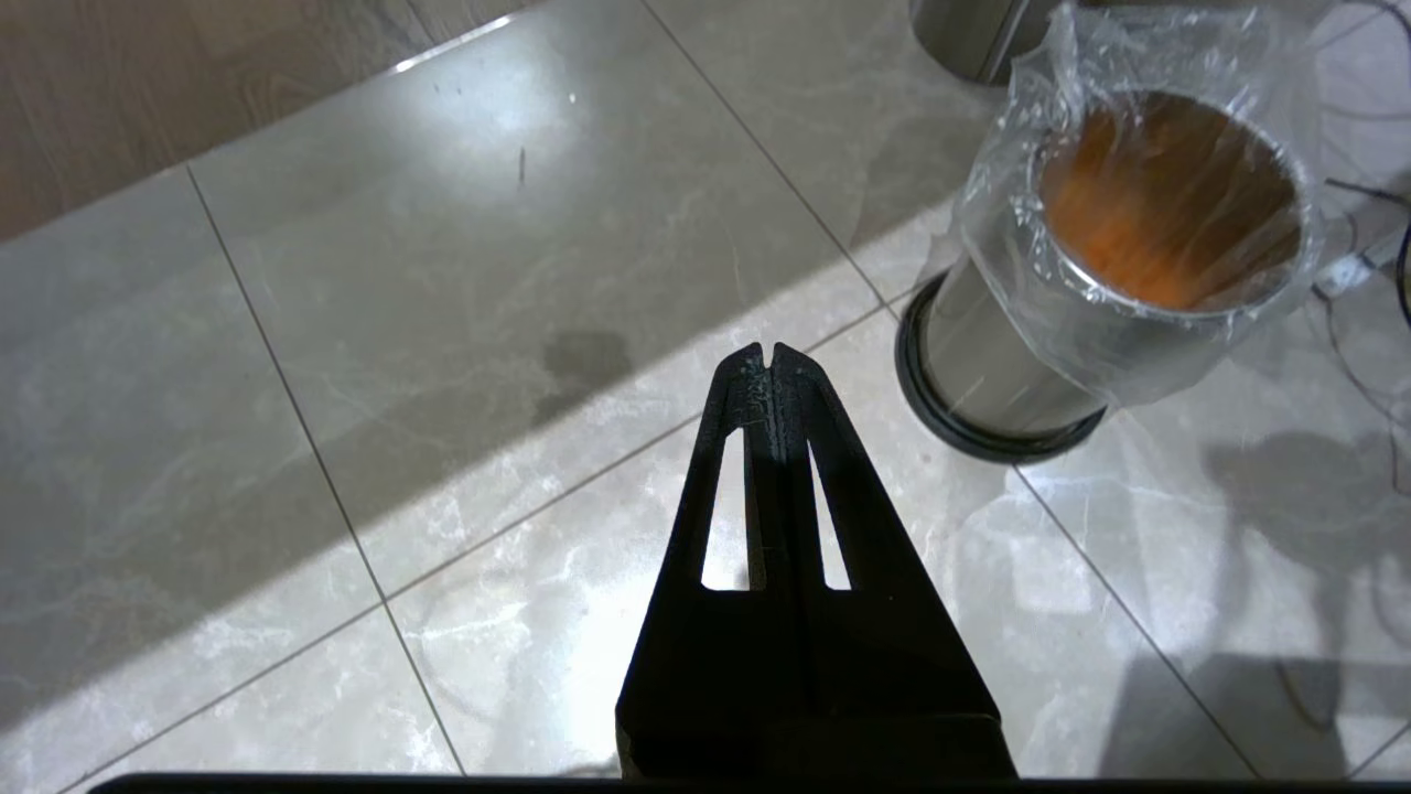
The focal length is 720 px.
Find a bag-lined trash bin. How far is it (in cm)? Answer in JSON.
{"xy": [1139, 224], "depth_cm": 62.2}
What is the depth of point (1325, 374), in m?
0.790
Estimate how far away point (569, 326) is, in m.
0.806
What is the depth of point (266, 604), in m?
0.697
